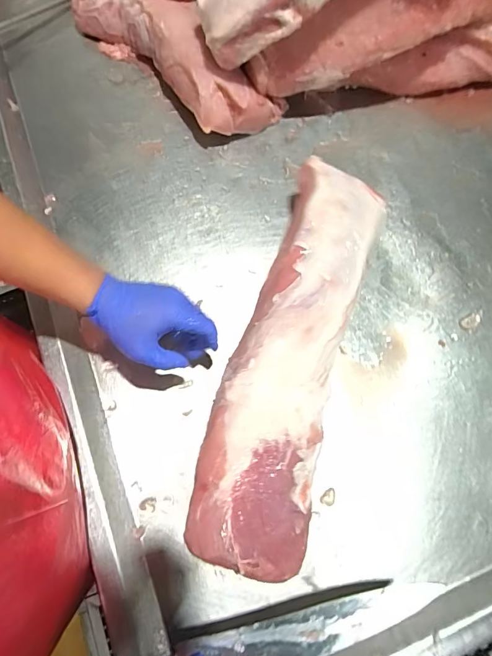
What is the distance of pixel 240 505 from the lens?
0.426 metres

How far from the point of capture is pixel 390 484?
0.490 m

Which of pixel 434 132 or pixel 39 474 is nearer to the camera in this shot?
pixel 39 474

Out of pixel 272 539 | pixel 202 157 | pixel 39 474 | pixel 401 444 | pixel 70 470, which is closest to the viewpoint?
pixel 39 474

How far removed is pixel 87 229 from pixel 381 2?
514 mm

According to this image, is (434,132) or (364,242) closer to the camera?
(364,242)

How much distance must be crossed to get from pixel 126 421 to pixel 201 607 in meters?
0.220

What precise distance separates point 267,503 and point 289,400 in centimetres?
11.2

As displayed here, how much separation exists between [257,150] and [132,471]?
50.3cm

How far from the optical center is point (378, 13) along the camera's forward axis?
559 millimetres

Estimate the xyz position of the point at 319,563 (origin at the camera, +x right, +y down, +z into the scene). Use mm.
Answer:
(85, 271, 464)

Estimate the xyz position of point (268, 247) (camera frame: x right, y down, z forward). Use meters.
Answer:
(0.033, -0.116, 0.579)

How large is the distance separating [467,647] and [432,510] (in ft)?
0.420

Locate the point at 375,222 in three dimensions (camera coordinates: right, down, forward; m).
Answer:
(0.179, -0.146, 0.556)

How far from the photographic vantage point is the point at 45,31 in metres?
0.687

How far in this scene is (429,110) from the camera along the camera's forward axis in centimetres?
68.2

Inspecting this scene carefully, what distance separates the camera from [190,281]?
0.558 m

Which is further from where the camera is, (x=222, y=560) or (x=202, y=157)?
(x=202, y=157)

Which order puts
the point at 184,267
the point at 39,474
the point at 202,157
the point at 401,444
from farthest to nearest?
the point at 202,157 > the point at 184,267 > the point at 401,444 > the point at 39,474

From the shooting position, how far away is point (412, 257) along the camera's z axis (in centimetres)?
58.4

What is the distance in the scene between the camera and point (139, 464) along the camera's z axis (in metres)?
0.486

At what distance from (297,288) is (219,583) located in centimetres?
34.7

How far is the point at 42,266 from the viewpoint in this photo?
38.1 cm
